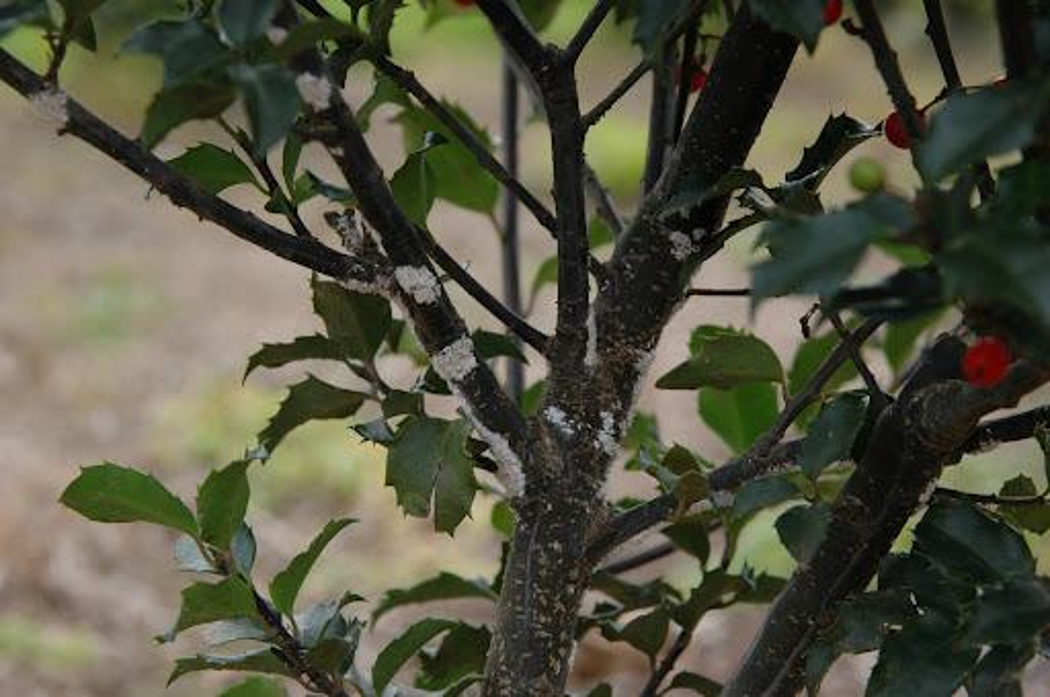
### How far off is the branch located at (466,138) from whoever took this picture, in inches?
Roughly 37.0 inches.

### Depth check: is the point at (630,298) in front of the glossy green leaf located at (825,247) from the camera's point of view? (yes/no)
No.

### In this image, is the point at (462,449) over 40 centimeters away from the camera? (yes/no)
Yes.

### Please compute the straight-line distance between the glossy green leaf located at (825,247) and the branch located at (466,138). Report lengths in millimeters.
Roughly 279 millimeters.

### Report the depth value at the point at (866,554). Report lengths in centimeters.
Roughly 91.1 centimeters.

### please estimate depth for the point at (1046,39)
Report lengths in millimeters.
Roughly 729 millimeters.

